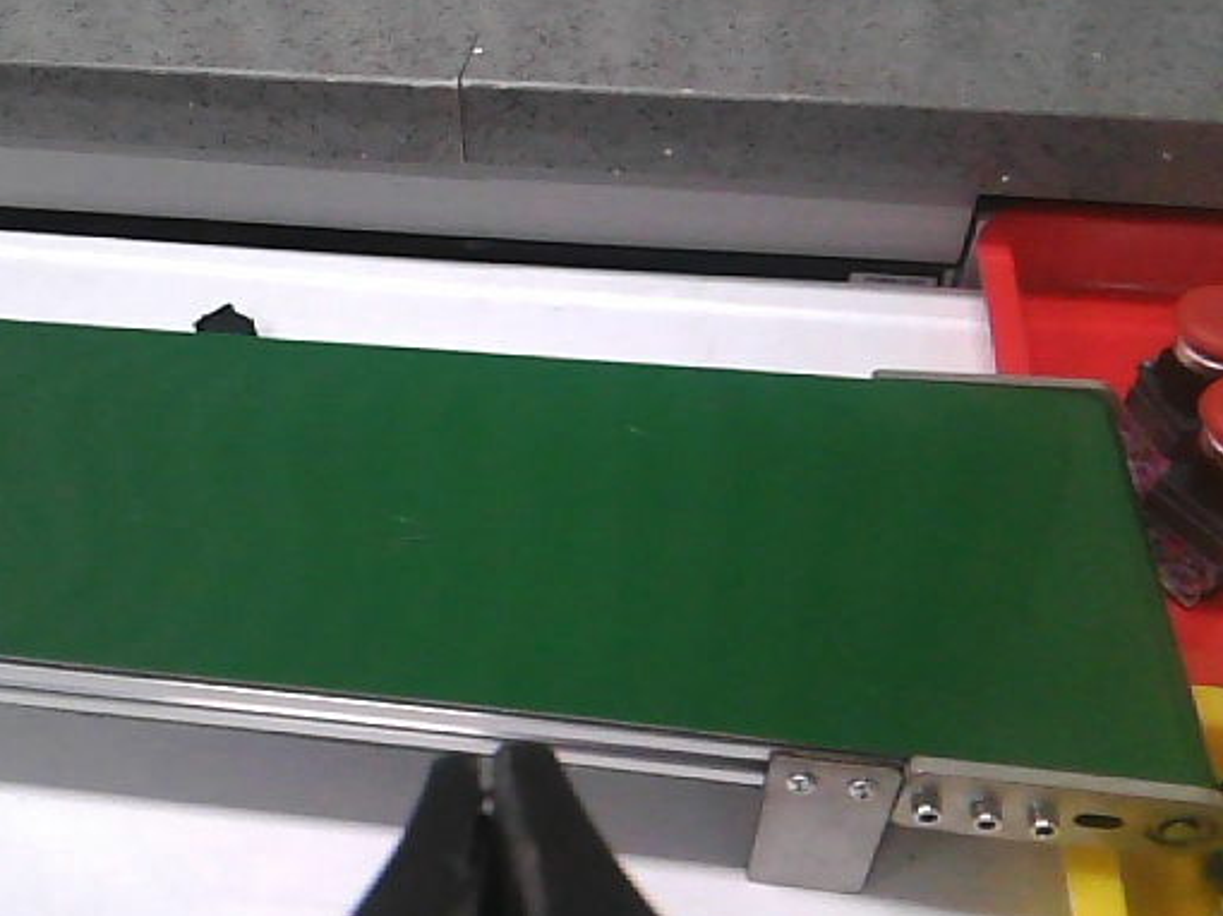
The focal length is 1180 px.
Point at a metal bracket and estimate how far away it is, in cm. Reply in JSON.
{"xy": [828, 816], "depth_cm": 32.2}
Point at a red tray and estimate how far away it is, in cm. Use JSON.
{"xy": [1070, 272], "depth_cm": 52.2}
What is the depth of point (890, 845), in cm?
36.0
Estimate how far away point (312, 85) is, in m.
0.51
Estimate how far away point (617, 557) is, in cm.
35.3
